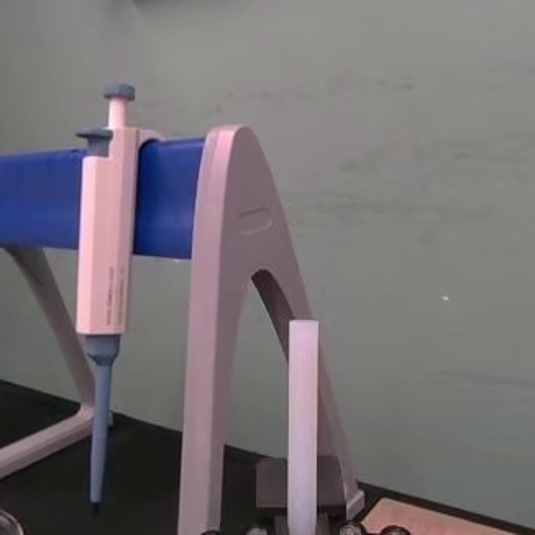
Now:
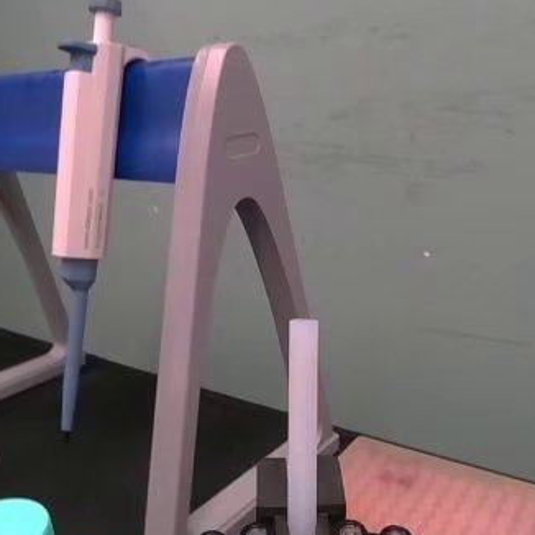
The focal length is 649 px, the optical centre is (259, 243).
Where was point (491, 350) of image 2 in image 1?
[516, 393]
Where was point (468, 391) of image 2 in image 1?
[495, 435]
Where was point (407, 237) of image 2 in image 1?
[425, 282]
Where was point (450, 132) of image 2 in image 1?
[461, 178]
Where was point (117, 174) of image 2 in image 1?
[135, 251]
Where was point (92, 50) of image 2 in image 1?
[108, 135]
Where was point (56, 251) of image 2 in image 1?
[80, 329]
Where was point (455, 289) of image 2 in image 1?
[476, 333]
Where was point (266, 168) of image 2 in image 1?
[279, 239]
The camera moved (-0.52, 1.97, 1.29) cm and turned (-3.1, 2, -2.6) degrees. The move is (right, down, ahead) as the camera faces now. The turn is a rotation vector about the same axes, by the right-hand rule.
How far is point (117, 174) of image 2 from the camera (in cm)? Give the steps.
In image 1: (135, 251)
Lens distortion: small
With the camera's turn undone = (135, 251) rotated by (3.1, -2, 2.6) degrees = (112, 210)
Disparity in y = 210 - 174 = 36 px
Pixels from centre = 210 - 243 = -33 px
Depth = (focal length * move down - pixels from centre * move ahead) / disparity = (649 * 1.97 - (-33) * 1.29) / 36 = (1278.53 - (-42.57)) / 36 = 1321.1 / 36 = 36.7 cm
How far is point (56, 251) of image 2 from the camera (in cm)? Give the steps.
In image 1: (80, 329)
Lens distortion: small
With the camera's turn undone = (80, 329) rotated by (3.1, -2, 2.6) degrees = (53, 285)
Disparity in y = 285 - 251 = 34 px
Pixels from centre = 285 - 243 = 42 px
Depth = (focal length * move down - pixels from centre * move ahead) / disparity = (649 * 1.97 - 42 * 1.29) / 34 = (1278.53 - 54.18) / 34 = 1224.35 / 34 = 36.0 cm
